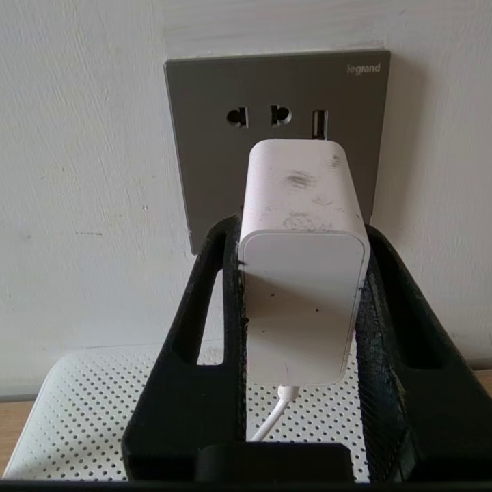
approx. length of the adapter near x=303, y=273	2.8 in
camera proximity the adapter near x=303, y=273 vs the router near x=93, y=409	the adapter
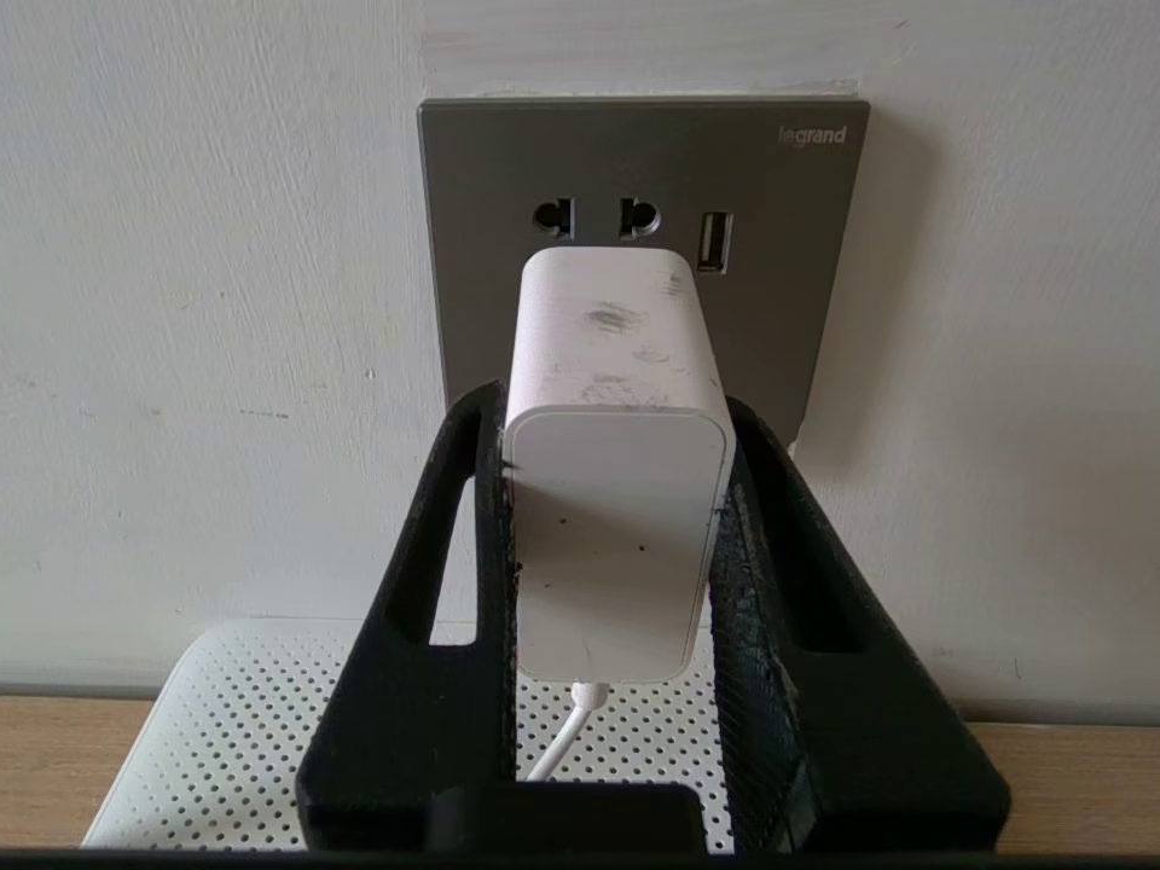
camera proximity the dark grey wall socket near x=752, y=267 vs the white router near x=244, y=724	the dark grey wall socket
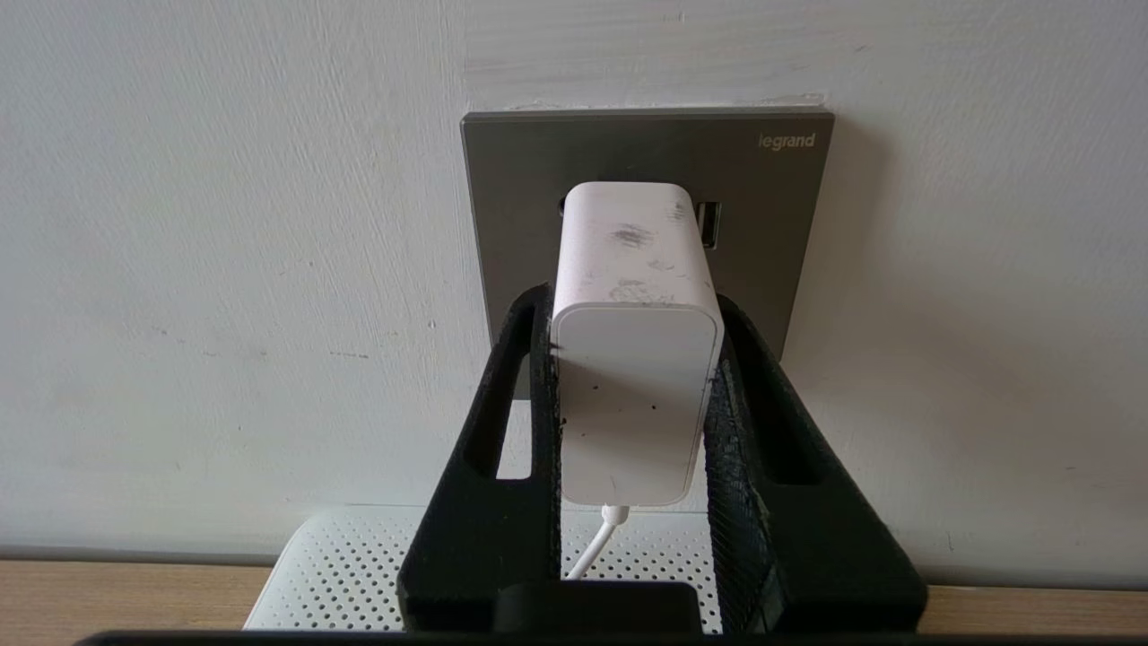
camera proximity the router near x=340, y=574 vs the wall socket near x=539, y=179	the wall socket
